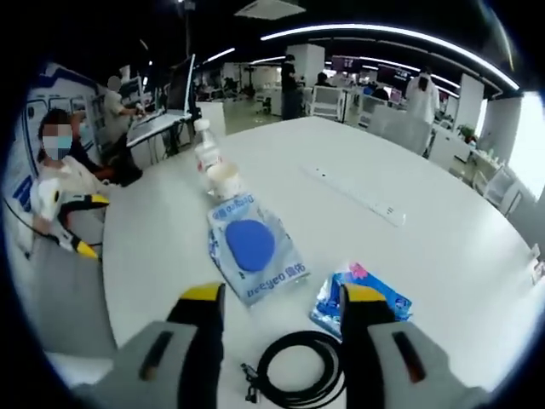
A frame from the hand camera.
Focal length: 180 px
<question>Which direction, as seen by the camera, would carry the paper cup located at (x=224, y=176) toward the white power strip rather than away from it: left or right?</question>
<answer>right</answer>
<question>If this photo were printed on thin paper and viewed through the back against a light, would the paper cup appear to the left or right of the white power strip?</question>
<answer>right</answer>
